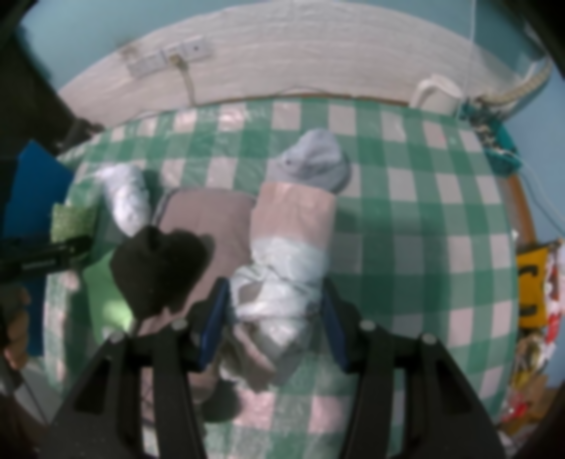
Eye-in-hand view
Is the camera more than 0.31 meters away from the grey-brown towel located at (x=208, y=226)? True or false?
False.

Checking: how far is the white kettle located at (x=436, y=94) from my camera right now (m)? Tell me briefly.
The camera is 0.427 meters from the white kettle located at (x=436, y=94).

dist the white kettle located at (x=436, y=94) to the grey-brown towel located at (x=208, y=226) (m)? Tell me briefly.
About 0.735 meters apart.

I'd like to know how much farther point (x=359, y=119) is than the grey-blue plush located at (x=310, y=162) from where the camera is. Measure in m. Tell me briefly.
Roughly 0.053 meters farther from the camera.

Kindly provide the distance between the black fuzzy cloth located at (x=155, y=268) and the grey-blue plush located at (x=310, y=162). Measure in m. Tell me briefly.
The distance is about 0.125 meters.

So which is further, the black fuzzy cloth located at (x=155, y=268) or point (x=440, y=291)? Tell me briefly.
Point (x=440, y=291), it's more distant.

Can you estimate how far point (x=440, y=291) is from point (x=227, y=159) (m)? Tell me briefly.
roughly 0.243 meters

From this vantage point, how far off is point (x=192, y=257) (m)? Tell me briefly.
Point (x=192, y=257) sits about 0.135 meters away.

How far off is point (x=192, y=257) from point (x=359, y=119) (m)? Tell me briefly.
Close to 0.212 meters.

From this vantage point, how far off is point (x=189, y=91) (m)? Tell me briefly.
Maybe 0.692 meters.

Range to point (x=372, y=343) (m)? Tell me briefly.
Looks like 0.064 meters.

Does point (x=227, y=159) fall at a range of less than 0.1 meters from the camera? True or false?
False.

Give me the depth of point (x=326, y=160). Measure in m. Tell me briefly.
I'd say 0.156 meters.

